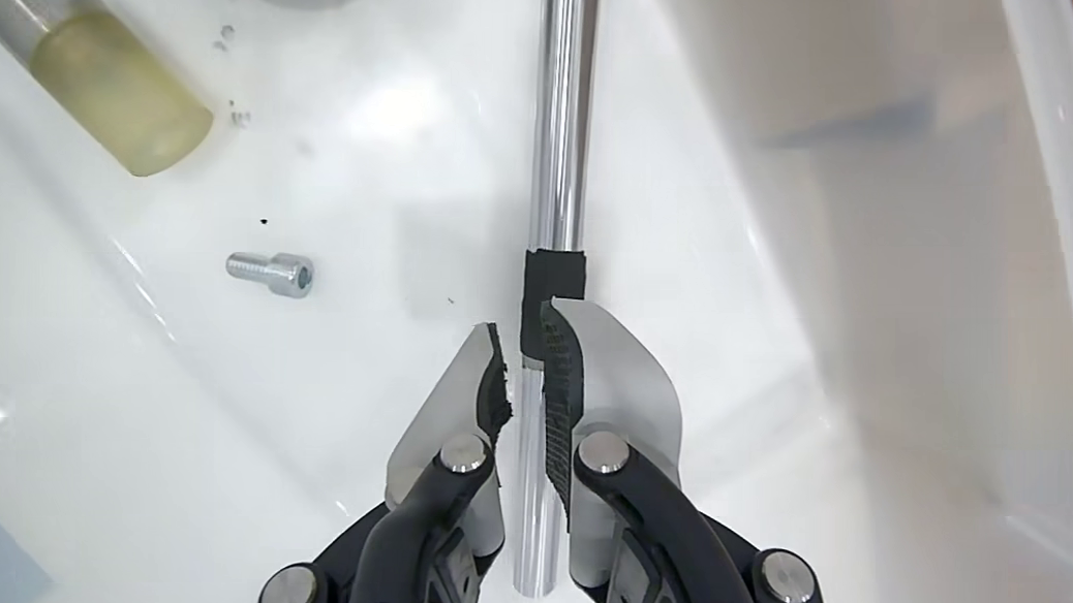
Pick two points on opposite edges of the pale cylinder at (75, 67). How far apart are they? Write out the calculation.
Real size ≈ 2.5 cm
Opposite edges: (49, 93), (122, 21)
Apparent size = √((122 − 49)² + (93 − 21)²) = 103 px
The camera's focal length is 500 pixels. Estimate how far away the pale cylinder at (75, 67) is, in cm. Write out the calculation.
Distance = focal length × real size ÷ apparent size = 500 × 2.5 ÷ 103 = 12.1 cm
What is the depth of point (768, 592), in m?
0.068
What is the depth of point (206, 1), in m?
0.128
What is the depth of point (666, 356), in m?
0.179
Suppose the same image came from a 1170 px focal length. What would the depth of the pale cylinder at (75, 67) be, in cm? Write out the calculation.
Distance = focal length × real size ÷ apparent size = 1170 × 2.5 ÷ 103 = 28.4 cm
